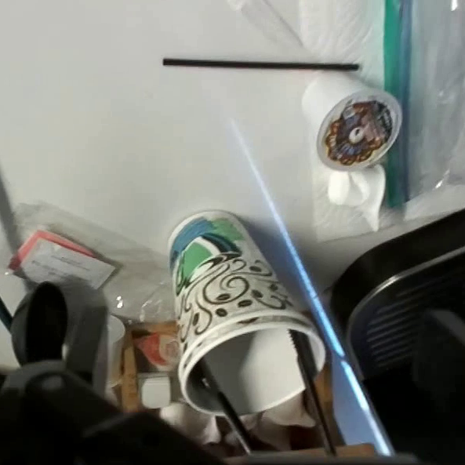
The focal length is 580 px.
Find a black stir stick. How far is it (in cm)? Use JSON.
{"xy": [260, 64], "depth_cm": 34.0}
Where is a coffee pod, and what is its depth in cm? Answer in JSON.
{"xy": [355, 130], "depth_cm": 32.9}
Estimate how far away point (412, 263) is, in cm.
43.3
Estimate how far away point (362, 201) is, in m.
0.387
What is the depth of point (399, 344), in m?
0.489
